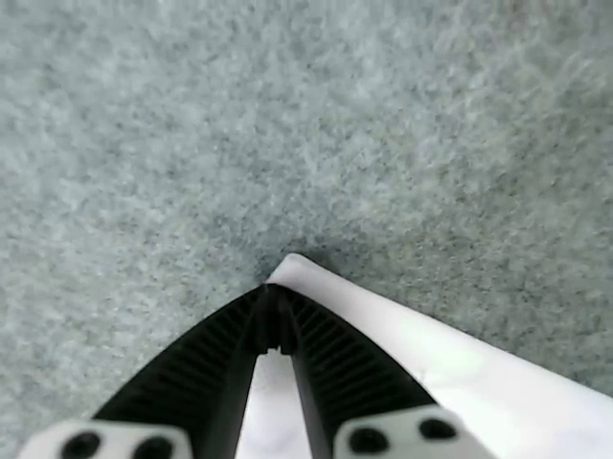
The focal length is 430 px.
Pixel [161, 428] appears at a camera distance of 7.4cm.
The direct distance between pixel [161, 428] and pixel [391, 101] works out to 7.9cm.
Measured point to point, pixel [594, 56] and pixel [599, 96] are 0.9cm apart.
